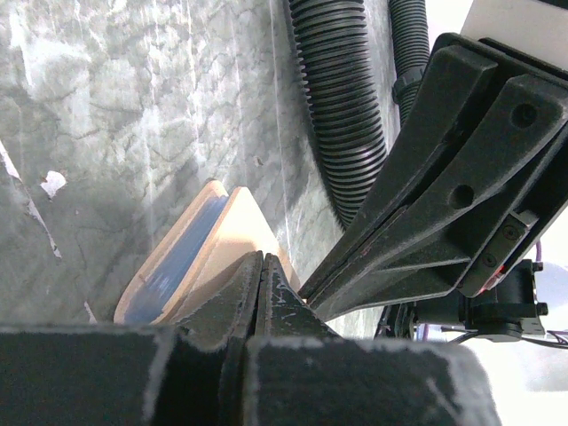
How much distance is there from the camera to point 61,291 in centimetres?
11.0

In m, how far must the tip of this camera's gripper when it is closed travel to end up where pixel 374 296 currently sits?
0.058

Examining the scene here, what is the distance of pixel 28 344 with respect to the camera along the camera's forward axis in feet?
0.107

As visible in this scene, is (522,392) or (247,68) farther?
(522,392)

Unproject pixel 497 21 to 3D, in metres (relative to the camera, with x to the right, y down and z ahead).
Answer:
(0.079, -0.070, 0.141)

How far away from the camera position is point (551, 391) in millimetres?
1024

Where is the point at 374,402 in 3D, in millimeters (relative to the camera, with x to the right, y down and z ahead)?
(7, 15, 30)

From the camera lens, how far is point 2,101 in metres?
0.099

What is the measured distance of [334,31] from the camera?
0.765 feet

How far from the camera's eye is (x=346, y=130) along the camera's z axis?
251 mm

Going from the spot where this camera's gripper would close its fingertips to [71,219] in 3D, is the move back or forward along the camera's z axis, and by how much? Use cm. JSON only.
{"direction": "back", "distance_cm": 3.5}

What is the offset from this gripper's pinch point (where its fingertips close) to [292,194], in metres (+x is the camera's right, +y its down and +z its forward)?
(0.013, -0.030, 0.092)

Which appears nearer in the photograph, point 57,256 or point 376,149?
point 57,256

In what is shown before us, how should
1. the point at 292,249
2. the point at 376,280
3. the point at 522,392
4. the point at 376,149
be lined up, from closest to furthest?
the point at 376,280, the point at 292,249, the point at 376,149, the point at 522,392

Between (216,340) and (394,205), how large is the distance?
0.104 m

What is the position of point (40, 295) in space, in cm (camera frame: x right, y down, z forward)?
(-6.8, 2.3, 10.5)

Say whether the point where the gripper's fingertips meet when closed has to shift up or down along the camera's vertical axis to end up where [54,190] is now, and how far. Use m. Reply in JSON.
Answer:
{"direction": "up", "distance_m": 0.025}

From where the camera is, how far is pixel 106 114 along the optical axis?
127mm

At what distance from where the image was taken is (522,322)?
40.2 centimetres

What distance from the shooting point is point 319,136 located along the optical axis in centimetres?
26.5

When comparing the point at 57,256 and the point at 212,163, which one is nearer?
the point at 57,256

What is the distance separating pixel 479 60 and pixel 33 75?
0.144 metres

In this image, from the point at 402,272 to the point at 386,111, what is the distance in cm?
34.5

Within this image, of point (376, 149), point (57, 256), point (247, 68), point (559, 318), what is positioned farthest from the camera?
point (559, 318)

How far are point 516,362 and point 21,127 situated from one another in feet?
4.133

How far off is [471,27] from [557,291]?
35.8 cm

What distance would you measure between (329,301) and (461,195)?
2.53 inches
